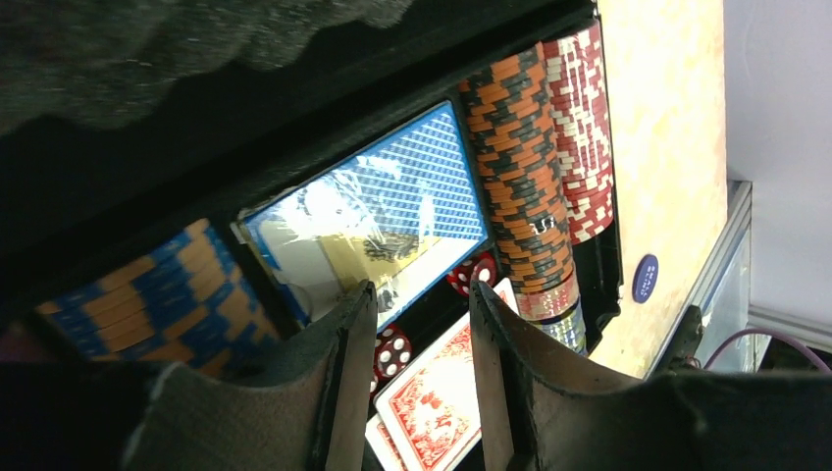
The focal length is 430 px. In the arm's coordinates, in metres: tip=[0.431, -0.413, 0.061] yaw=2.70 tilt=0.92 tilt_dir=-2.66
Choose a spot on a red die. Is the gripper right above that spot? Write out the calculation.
Red die: pixel (393, 350)
Where the gripper would land: (397, 280)
Error right in the image ≈ 0.001 m
Error up in the image ≈ -0.030 m
Image right, in the arm's axes = (cos(yaw), sin(yaw)) = (cos(2.70), sin(2.70)) = (-0.904, 0.427)
Image up, in the arm's axes = (-sin(yaw), cos(yaw)) = (-0.427, -0.904)
Move = error right × image right + error up × image up = 0.001 × (-0.904, 0.427) + (-0.030) × (-0.427, -0.904) = (0.012, 0.028) m
New position = tip + move = (0.431, -0.413) + (0.012, 0.028) = (0.443, -0.385) m
Length of the move = √(0.012² + 0.028²) = 0.030 m
Lined up (within 0.02 m)? 0.030 ≥ 0.02, so no
